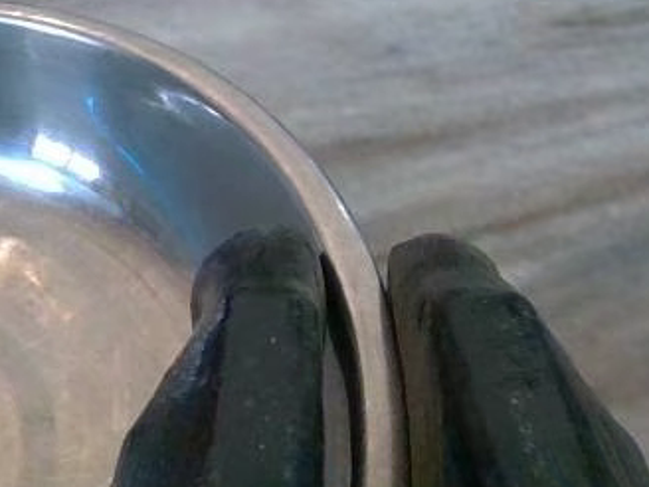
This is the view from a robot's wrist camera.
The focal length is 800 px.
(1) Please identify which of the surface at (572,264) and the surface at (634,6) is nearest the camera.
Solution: the surface at (572,264)
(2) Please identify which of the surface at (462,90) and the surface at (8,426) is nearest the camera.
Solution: the surface at (8,426)
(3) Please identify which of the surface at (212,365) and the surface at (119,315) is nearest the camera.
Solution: the surface at (212,365)
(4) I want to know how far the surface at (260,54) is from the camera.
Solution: 22.8cm
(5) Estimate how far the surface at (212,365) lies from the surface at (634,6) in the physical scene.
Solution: 26.0cm
